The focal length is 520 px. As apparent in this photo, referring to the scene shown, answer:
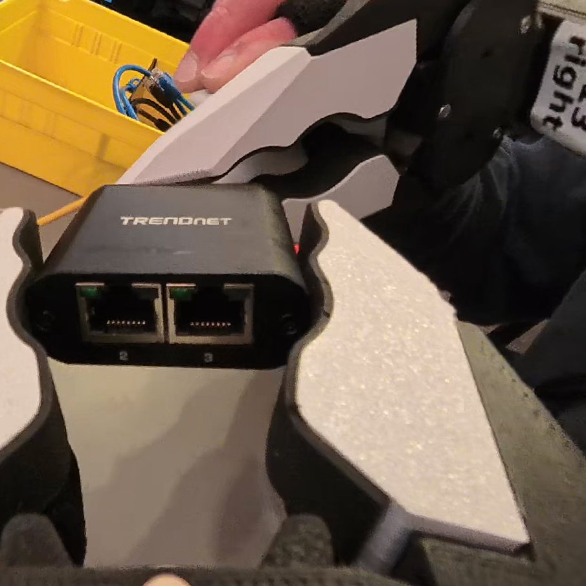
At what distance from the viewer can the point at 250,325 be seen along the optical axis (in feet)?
0.32

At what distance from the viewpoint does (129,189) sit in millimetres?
122

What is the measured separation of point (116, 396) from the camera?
13.33 inches

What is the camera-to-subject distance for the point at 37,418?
0.07m

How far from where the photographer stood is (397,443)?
0.248 ft

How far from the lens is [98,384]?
13.24 inches

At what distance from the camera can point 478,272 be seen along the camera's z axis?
0.44m

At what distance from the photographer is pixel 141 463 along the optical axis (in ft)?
1.05
